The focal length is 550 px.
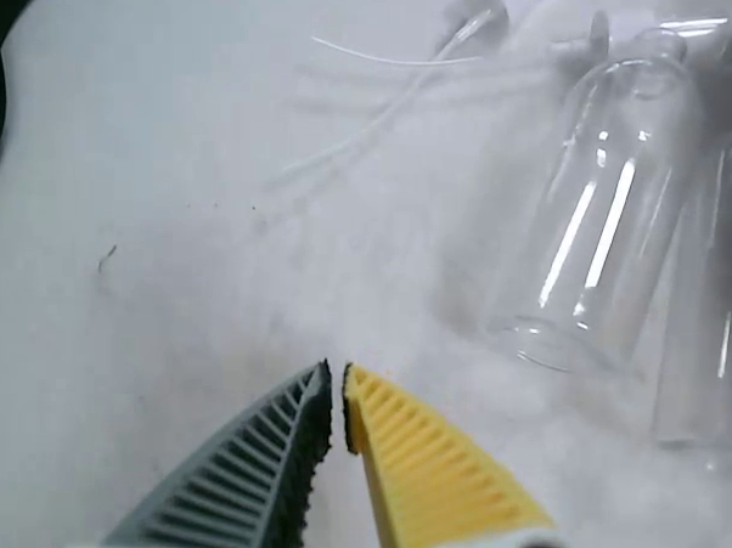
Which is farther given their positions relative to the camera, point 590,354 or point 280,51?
point 280,51

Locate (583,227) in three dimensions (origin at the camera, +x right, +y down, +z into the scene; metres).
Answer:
(0.075, -0.016, 0.190)

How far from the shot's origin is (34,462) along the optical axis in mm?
200

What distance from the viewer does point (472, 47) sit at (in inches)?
9.40

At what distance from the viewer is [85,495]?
0.636 ft

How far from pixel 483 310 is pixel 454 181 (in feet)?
0.18

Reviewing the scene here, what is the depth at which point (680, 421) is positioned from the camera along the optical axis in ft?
0.54

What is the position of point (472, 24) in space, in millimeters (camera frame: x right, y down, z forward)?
(47, -109, 243)

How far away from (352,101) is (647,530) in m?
0.19

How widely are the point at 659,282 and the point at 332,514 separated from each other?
13.0 cm

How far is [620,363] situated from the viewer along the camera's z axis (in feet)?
0.57

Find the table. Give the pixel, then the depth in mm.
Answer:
(162, 168), 249 mm

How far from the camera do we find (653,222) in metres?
0.19

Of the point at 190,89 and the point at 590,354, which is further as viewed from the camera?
the point at 190,89

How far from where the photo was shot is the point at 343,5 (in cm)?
26.6

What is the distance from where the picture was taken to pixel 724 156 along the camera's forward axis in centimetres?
19.2

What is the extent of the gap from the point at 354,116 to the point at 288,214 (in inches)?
2.09
